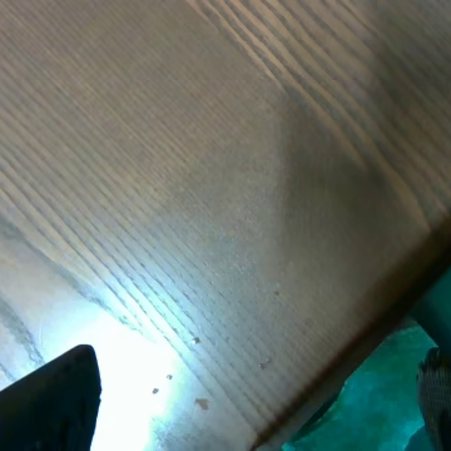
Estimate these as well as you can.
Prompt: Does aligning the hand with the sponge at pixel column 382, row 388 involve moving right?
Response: Yes.

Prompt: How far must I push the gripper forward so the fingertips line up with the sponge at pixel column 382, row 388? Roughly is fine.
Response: Approximately 11 centimeters.

